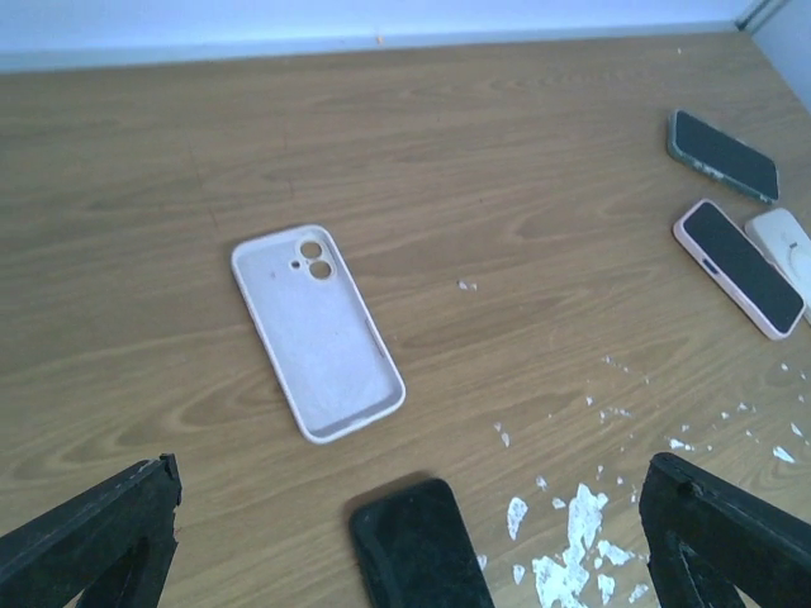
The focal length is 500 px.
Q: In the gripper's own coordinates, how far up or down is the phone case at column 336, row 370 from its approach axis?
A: 0.114 metres down.
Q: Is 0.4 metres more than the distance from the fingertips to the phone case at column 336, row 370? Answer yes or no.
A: Yes.
